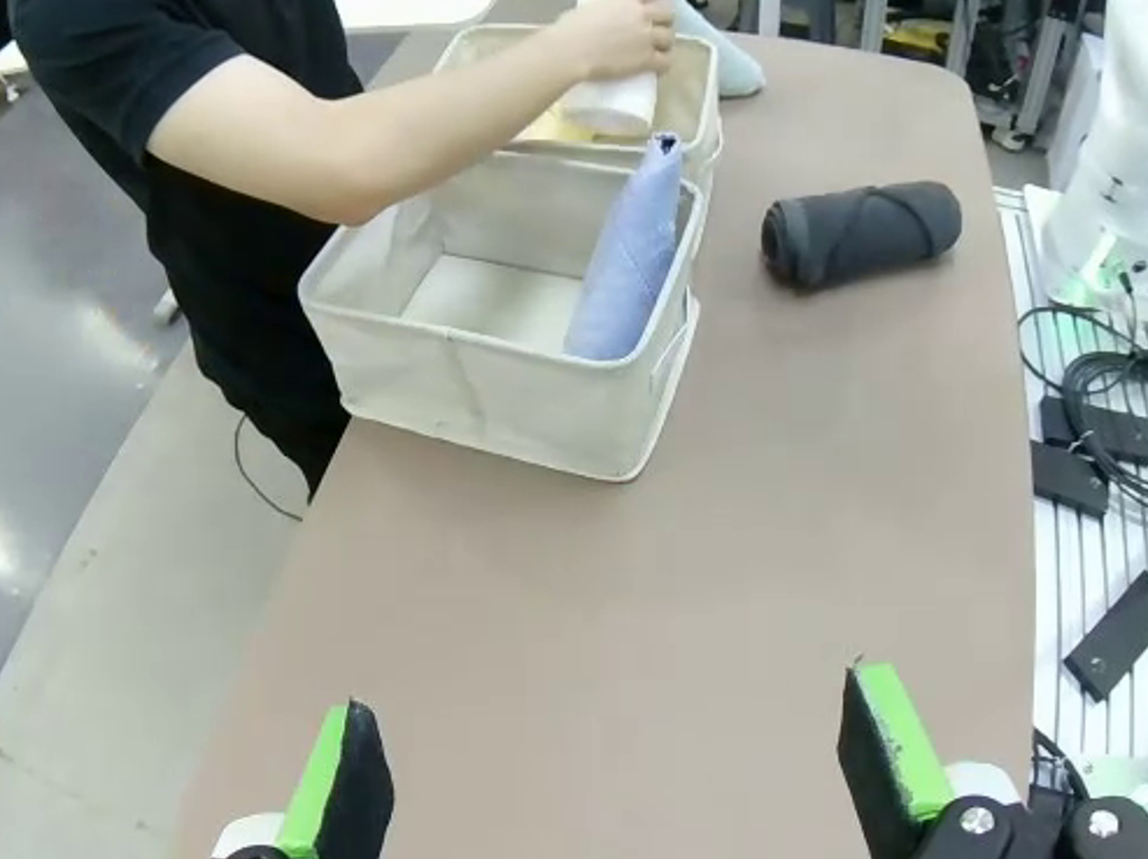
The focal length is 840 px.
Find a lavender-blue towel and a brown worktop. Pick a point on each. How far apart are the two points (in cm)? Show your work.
Lavender-blue towel: at (625, 252), depth ~ 63.1 cm
Brown worktop: at (553, 597), depth ~ 62.7 cm
Offset in the image plane ~ 26.8 cm
Depth offset = 63.1 - 62.7 = 0.4 cm
Distance = sqrt(offset in the image plane**2 + depth offset**2) = sqrt(26.8**2 + 0.4**2) = 26.8 cm
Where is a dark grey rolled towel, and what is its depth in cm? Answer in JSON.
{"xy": [858, 229], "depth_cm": 72.4}
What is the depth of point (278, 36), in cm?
65.3
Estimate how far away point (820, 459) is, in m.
0.667
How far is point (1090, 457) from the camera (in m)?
0.780
